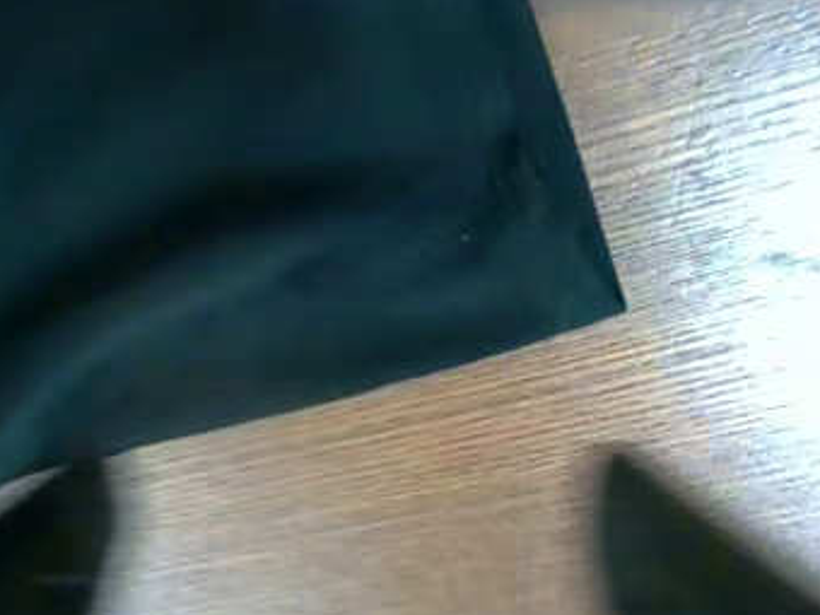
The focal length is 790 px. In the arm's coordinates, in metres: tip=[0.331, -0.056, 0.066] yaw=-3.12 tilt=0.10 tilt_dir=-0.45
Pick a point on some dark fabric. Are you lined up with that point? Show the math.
Dark fabric: pixel (85, 170)
Spot straight below the gripper: (388, 236)
Offset right in the image ~ -0.063 m
Offset up in the image ~ 0.012 m
Image right, in the arm's axes = (cos(yaw), sin(yaw)) = (cos(-3.12), sin(-3.12)) = (-1.000, -0.022)
Image up, in the arm's axes = (-sin(yaw), cos(yaw)) = (0.022, -1.000)
Move = offset right * image right + offset up * image up = -0.063 * (-1.000, -0.022) + 0.012 * (0.022, -1.000) = (0.063, -0.011) m
Goal = tip + move = (0.331, -0.056) + (0.063, -0.011) = (0.394, -0.067) m
Distance to move = sqrt(0.063**2 + (-0.011)**2) = 0.064 m
Lined up (within 0.02 m)? 0.064 >= 0.02, so no
